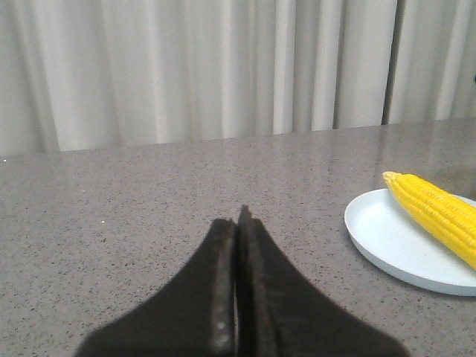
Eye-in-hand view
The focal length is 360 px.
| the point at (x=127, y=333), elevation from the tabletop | 19.7 cm |
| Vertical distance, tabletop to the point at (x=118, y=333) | 19.7 cm |
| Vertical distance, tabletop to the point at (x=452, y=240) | 2.9 cm |
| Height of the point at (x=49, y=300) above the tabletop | 0.0 cm |
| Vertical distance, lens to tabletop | 24.4 cm |
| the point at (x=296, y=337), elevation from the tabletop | 19.5 cm |
